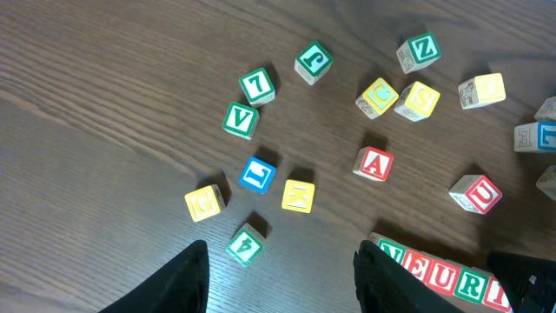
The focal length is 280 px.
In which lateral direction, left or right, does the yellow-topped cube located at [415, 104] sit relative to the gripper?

right

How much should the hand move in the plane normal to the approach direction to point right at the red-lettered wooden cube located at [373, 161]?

right 9.9 centimeters and down 6.2 centimeters

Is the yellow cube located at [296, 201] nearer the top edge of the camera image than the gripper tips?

yes

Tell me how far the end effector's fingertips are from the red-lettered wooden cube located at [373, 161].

22.5 centimeters

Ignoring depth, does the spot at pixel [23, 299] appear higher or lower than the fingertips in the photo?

lower

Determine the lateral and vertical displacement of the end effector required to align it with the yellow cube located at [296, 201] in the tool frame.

right 1.8 centimeters and down 9.8 centimeters

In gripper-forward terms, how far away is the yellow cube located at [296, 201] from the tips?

17.2 centimeters

